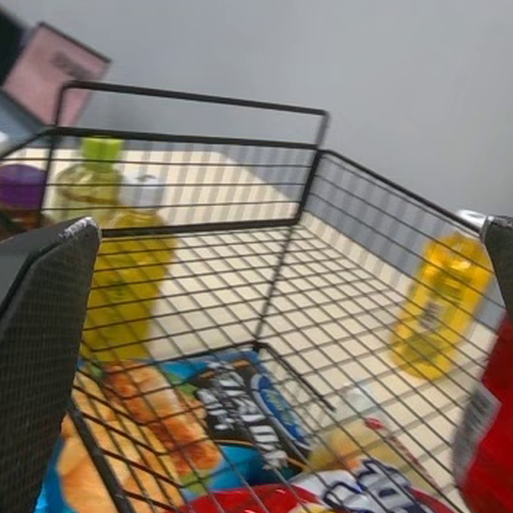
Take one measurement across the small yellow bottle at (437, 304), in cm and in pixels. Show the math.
Actual span ≈ 5.7 cm
Edges: (409, 292), (471, 318)
Span in pixels = √((471 - 409)² + (318 - 292)²) = 67 px
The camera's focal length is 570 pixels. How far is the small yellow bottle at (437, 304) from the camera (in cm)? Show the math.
Depth = focal length · actual span / span in pixels = 570 · 5.7 / 67 = 48.5 cm
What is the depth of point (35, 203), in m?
0.33
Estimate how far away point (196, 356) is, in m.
0.38
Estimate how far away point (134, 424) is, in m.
0.27
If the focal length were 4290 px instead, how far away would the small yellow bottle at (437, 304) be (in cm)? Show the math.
Depth = focal length · actual span / span in pixels = 4290 · 5.7 / 67 = 365.0 cm
